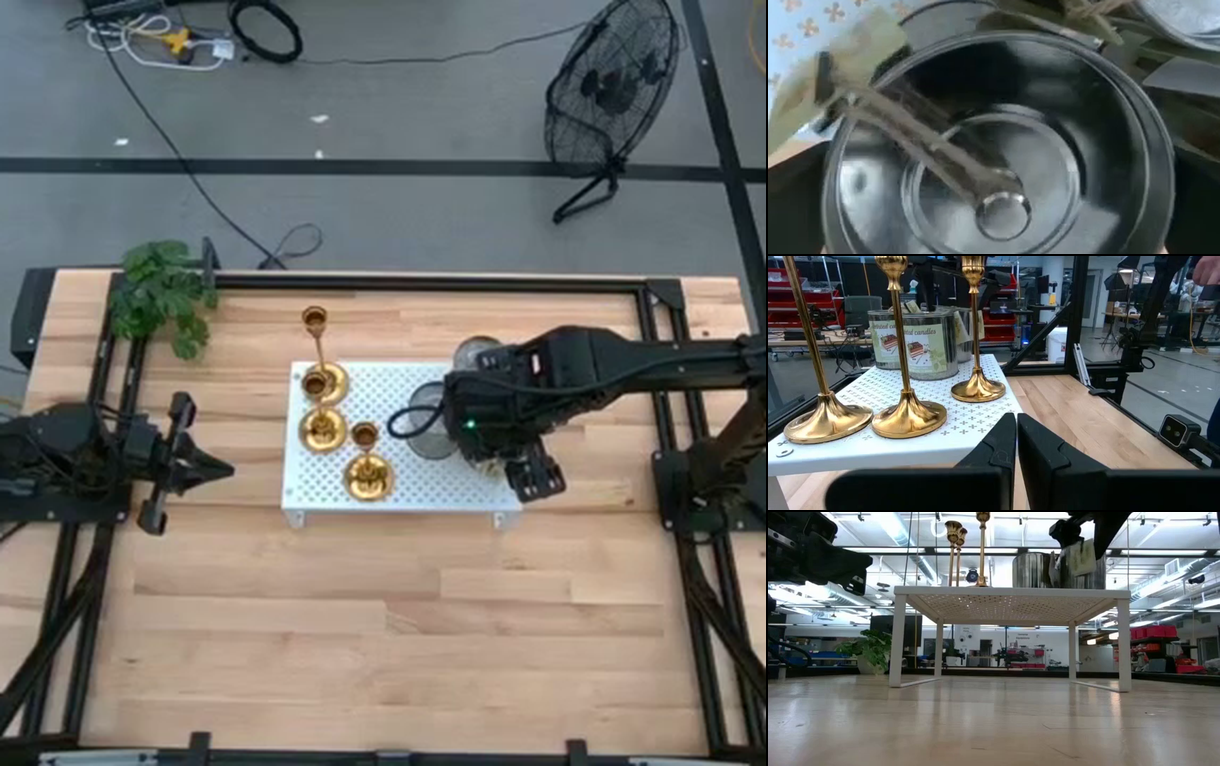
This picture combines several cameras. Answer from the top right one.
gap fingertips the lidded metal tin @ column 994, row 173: 21 millimetres
